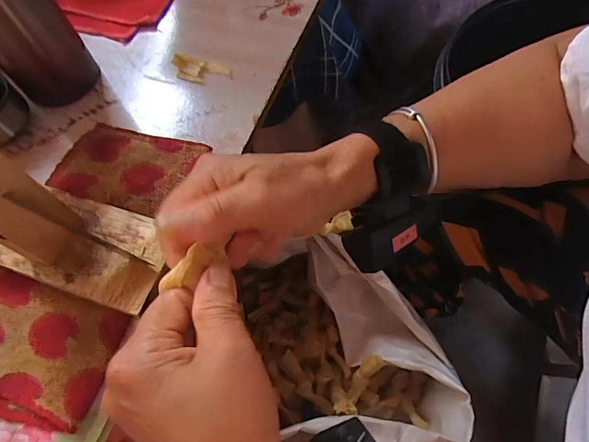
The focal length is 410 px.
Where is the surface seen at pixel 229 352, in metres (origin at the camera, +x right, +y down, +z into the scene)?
(-0.029, 0.058, 0.182)

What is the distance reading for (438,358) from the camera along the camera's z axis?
1.469 ft

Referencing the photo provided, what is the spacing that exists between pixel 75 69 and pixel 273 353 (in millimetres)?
359

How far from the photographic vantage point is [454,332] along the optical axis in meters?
0.729

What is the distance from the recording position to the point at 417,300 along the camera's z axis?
0.683 metres

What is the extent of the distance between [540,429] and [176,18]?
0.744 m

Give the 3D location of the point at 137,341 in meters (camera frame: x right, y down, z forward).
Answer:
(-0.072, 0.055, 0.187)

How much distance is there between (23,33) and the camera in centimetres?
34.2

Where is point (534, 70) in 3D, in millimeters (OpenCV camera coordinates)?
(167, -105, 286)

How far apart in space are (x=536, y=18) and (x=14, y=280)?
697mm

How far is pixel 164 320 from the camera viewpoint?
0.652ft

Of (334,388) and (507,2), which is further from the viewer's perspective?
(507,2)

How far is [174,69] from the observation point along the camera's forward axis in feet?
1.333

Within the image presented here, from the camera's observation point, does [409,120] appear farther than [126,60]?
No

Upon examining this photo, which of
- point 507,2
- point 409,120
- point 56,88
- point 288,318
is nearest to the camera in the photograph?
point 409,120

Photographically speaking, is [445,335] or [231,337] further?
[445,335]

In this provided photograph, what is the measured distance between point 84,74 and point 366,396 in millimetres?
445

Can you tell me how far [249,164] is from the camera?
0.717 feet

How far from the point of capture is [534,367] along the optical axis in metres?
0.661

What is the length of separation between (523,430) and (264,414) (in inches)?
24.30

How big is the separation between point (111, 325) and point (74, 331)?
0.088ft

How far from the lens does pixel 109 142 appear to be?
0.369 m

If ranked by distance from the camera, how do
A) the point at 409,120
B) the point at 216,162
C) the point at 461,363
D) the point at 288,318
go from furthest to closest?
1. the point at 461,363
2. the point at 288,318
3. the point at 409,120
4. the point at 216,162
